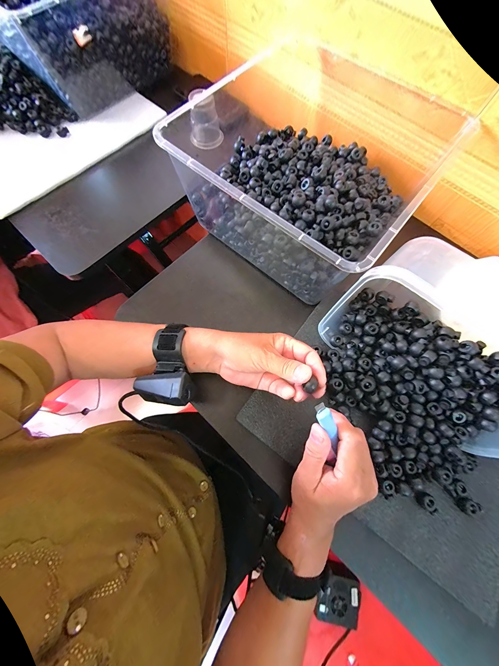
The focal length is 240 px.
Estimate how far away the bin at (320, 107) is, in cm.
35.8
